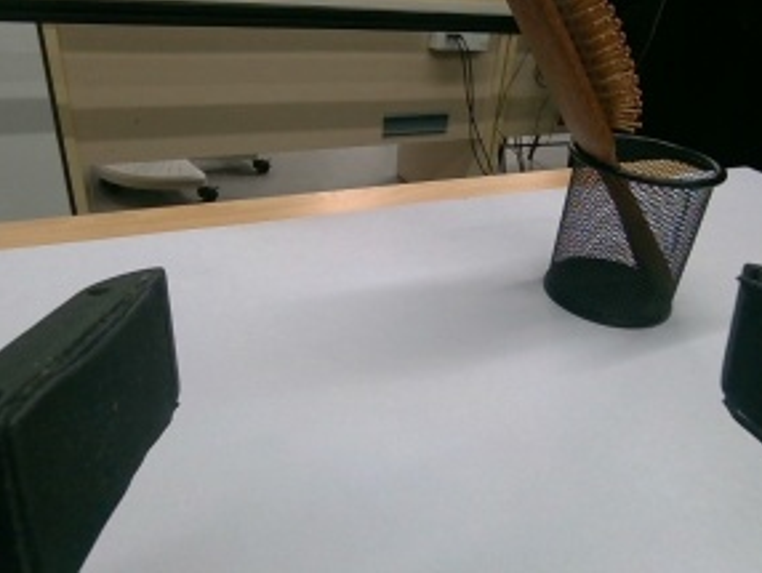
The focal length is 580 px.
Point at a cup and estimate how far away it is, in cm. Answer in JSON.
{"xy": [635, 206], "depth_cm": 31.9}
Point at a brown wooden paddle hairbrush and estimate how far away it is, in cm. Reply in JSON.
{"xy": [560, 6], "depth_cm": 28.4}
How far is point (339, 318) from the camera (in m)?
0.340
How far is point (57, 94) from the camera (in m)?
1.256
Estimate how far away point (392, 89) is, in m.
1.596
